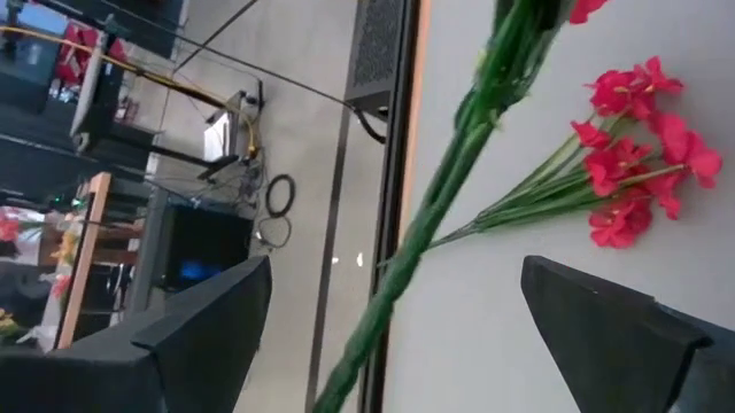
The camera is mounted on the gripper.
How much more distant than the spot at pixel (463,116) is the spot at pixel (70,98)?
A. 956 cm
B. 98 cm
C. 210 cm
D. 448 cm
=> C.
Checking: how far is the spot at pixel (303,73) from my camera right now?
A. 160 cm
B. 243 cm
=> B.
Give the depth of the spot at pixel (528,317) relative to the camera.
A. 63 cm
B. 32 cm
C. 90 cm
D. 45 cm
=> B.
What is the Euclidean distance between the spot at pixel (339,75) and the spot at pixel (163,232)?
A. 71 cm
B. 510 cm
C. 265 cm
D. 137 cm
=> D.
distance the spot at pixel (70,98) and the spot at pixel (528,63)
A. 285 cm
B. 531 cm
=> A.
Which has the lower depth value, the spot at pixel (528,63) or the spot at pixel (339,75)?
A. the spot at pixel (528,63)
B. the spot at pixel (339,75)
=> A.
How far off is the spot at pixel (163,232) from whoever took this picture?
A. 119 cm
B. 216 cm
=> B.
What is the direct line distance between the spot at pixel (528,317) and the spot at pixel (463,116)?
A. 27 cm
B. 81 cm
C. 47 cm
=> A.
